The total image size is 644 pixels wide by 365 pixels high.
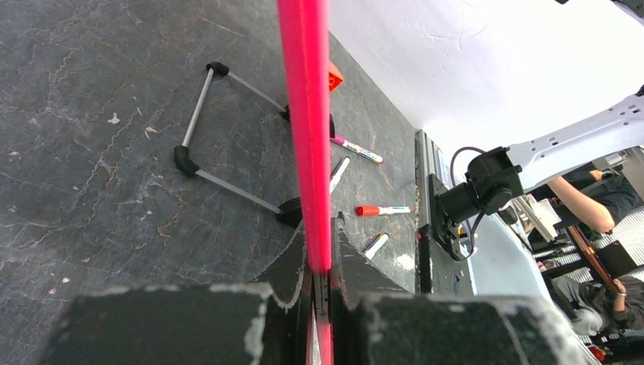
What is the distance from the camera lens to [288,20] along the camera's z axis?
5.0 centimetres

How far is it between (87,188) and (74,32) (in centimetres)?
13.7

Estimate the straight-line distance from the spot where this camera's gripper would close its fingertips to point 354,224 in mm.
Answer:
243

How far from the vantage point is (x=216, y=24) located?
398mm

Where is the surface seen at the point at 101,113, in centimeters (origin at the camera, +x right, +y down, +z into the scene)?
(-15.9, -4.9, 22.9)

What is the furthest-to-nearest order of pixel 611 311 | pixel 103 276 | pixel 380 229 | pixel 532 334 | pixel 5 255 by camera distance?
1. pixel 611 311
2. pixel 380 229
3. pixel 103 276
4. pixel 5 255
5. pixel 532 334

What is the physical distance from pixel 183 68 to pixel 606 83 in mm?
856

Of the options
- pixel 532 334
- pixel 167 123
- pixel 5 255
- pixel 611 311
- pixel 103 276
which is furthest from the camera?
pixel 611 311

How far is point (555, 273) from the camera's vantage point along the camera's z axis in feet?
10.771

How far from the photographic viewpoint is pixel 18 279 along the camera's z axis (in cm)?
15.4

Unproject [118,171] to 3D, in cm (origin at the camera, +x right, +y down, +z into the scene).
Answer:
(-13.8, -0.8, 21.6)

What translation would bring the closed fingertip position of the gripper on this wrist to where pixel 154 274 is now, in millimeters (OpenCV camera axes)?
(-103, 37, 50)

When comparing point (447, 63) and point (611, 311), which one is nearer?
point (447, 63)

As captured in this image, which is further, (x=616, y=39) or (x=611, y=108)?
(x=616, y=39)

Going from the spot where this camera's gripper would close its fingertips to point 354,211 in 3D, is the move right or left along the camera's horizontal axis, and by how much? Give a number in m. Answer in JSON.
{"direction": "right", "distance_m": 0.035}

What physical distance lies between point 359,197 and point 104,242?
297 millimetres

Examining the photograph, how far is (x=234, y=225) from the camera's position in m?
0.261

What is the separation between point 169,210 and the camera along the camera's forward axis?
0.228 metres

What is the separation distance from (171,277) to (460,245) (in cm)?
52.5

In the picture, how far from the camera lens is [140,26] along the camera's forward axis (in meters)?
0.301

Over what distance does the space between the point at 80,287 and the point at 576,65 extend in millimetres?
909

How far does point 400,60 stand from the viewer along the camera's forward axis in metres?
0.766

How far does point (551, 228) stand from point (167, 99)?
5.369ft

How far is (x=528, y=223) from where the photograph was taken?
137.4 centimetres

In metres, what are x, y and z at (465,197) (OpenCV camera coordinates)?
(0.242, 0.023, 0.574)

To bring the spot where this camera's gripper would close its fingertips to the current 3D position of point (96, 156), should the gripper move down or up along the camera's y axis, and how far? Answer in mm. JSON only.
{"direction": "up", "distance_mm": 36}

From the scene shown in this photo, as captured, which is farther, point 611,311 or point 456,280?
point 611,311
